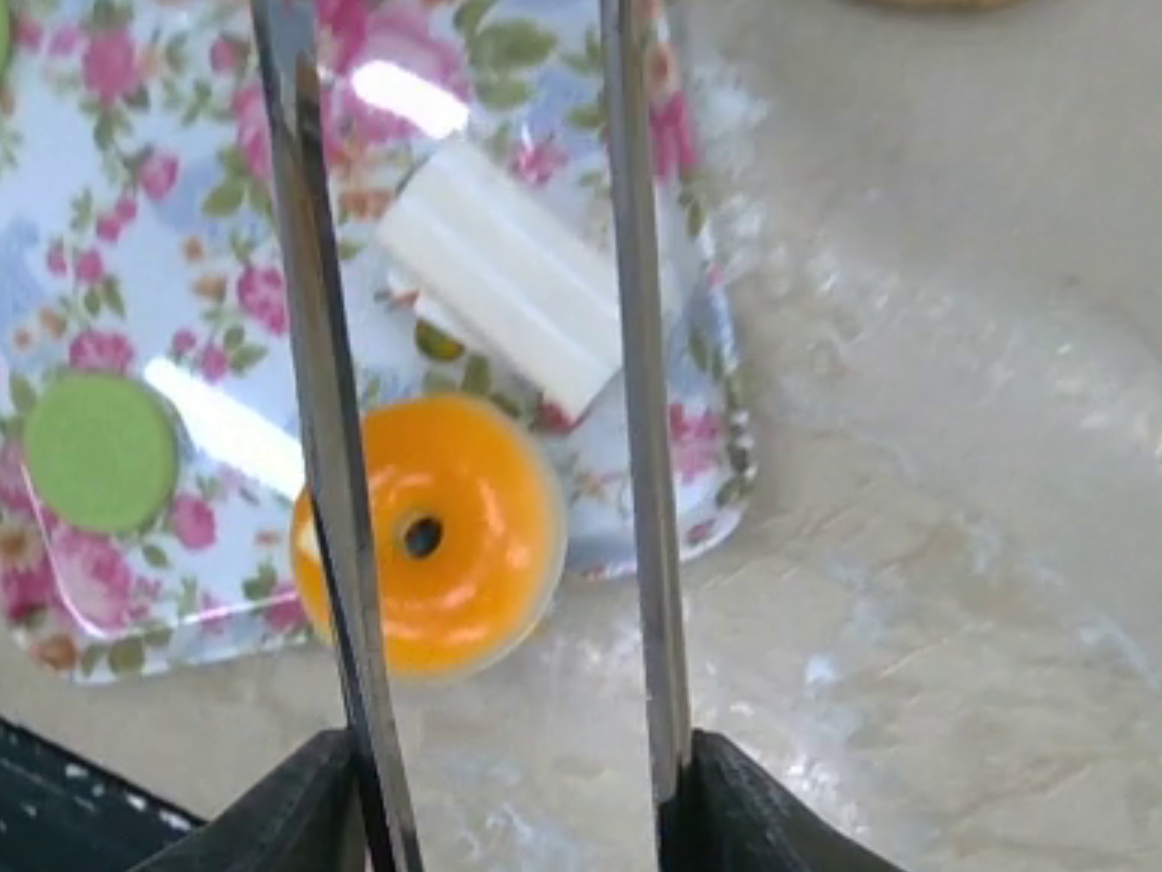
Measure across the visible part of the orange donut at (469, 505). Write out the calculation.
Real span ≈ 6.4 cm
Edges: (457, 397), (483, 664)
Span in pixels = √((483 - 457)² + (664 - 397)²) = 268 px
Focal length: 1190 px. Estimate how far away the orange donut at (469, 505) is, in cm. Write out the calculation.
Distance from the camera = focal length × real span / span in pixels = 1190 × 6.4 / 268 = 28.4 cm
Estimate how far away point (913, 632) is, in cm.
30.7
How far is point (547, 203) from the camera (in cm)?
29.5
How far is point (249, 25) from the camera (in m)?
0.297
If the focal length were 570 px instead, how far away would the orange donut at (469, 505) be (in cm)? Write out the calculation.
Distance from the camera = focal length × real span / span in pixels = 570 × 6.4 / 268 = 13.6 cm
